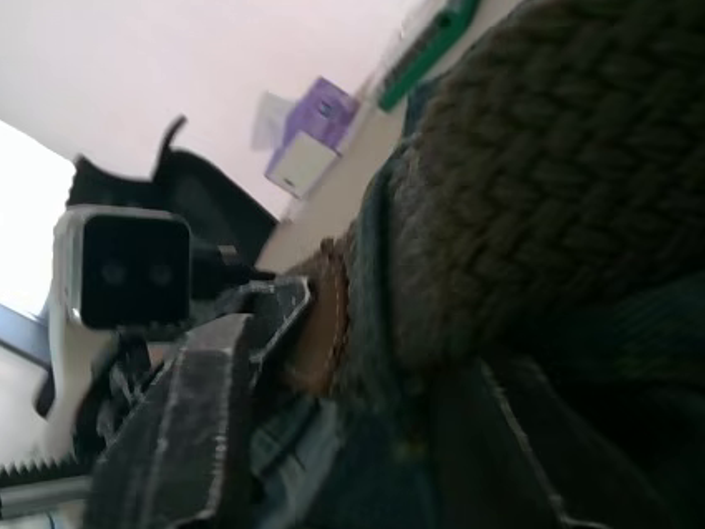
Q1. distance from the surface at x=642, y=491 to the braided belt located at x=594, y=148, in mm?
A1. Somewhere around 34 millimeters.

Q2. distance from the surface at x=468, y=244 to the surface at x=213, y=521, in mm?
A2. Somewhere around 39 millimeters.

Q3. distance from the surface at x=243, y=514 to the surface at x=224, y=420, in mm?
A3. Somewhere around 10 millimeters.

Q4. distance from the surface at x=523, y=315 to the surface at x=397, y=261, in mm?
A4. Somewhere around 16 millimeters.

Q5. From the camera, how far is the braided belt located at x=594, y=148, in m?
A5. Close to 0.068 meters.

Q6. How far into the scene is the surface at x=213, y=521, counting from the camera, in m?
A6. That's 0.060 meters.

